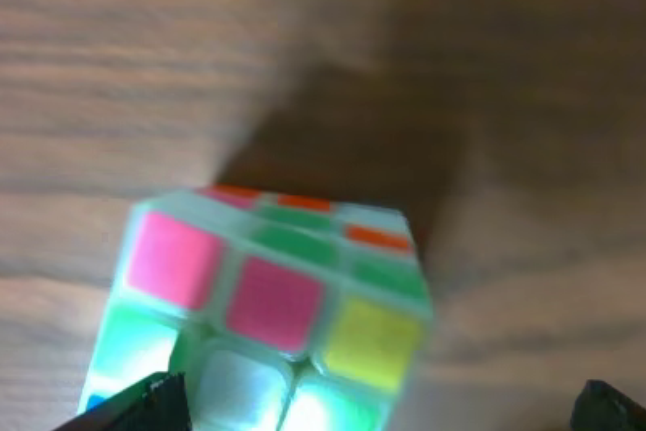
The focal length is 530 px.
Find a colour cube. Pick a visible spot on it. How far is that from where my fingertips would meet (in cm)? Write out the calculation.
Where the fingertips would meet: at (375, 417), depth ≈ 9.5 cm
Colour cube: at (268, 301), depth ≈ 9.7 cm
Forward = object depth - fingertip depth = 9.7 - 9.5 = 0.2 cm
Right of the fingertips ≈ -2.0 cm
Down from the fingertips ≈ -2.1 cm
Total distance = √(forward² + right² + down²) = √(0.2² + (-2.0)² + (-2.1)²) = 2.9 cm
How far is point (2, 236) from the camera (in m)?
0.152
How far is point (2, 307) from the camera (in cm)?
15.6
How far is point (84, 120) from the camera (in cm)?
14.4
